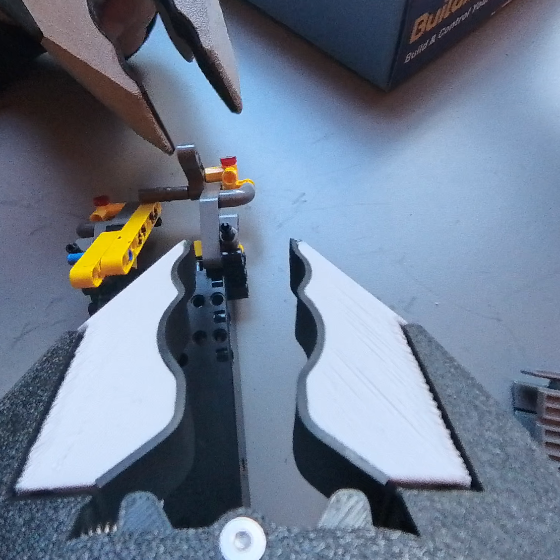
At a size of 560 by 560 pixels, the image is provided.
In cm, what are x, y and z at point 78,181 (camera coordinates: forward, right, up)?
(22.6, -12.0, 5.8)

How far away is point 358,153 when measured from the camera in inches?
8.83

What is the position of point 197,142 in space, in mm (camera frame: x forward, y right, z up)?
(234, -51, 82)

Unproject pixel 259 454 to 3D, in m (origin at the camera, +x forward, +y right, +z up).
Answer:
(0.160, -0.010, -0.070)

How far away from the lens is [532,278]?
0.19 meters

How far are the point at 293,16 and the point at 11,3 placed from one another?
16.5 cm

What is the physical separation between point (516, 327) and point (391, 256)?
59 millimetres

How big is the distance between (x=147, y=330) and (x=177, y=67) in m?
0.23

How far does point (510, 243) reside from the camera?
19.6 cm

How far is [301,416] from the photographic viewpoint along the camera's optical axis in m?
0.07

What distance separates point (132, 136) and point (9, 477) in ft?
0.73

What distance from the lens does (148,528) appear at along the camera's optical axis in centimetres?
5.4

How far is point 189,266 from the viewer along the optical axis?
122 mm

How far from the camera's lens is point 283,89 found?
248mm

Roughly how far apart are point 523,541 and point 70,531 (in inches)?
2.48

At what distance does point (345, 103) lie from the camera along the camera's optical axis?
0.24 meters

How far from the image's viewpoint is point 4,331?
0.613 ft

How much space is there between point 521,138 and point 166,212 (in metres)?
0.19
